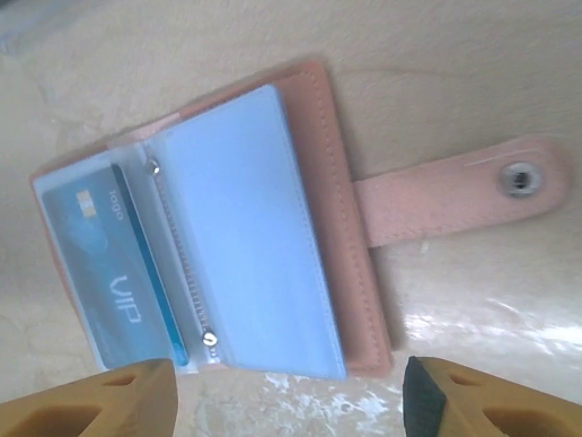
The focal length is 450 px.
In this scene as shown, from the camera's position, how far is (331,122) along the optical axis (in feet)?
0.462

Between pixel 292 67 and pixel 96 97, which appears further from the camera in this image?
pixel 96 97

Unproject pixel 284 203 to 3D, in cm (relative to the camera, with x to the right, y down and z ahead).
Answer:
(-0.2, -0.5, 14.9)

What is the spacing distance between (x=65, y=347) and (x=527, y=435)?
0.236 m

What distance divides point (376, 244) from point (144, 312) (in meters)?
0.104

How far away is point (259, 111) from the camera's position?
141mm

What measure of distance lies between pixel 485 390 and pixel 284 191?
8.9 cm

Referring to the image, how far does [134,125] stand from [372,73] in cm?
10.1

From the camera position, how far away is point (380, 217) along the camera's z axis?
14.2 cm

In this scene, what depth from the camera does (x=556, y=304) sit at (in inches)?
4.93

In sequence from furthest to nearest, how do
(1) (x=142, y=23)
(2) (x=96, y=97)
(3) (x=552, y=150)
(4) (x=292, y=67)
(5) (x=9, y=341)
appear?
(5) (x=9, y=341)
(2) (x=96, y=97)
(1) (x=142, y=23)
(4) (x=292, y=67)
(3) (x=552, y=150)

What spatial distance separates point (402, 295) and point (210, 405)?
10.9 centimetres

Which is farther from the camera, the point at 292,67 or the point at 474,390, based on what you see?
the point at 292,67

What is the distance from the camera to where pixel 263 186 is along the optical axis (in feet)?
0.497

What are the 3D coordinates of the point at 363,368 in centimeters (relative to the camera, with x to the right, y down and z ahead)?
(2.6, 5.3, 15.6)

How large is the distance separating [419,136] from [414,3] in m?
0.037

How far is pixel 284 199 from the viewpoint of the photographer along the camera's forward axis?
149mm

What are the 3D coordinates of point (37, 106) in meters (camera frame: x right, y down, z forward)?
(-0.118, -0.052, 0.205)

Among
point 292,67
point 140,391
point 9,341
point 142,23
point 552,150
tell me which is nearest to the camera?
point 140,391

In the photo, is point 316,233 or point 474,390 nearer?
point 474,390

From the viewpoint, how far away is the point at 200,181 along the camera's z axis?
0.542 ft

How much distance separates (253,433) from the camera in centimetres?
19.2

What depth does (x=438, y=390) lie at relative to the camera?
76 mm
